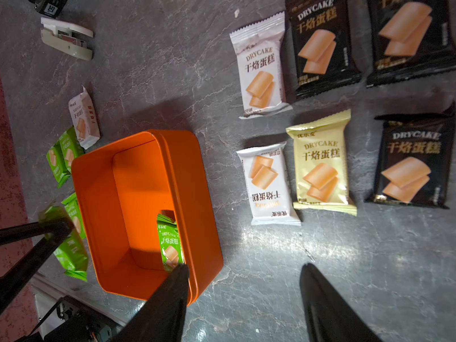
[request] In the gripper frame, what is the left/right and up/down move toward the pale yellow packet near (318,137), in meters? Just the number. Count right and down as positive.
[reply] [+0.067, -0.034]
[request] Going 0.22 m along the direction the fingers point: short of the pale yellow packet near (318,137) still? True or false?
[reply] False
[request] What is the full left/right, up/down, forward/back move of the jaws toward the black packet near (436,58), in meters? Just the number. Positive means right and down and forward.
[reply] [+0.136, -0.092, +0.091]
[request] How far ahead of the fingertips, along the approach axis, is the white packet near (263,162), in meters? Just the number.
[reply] 0.117
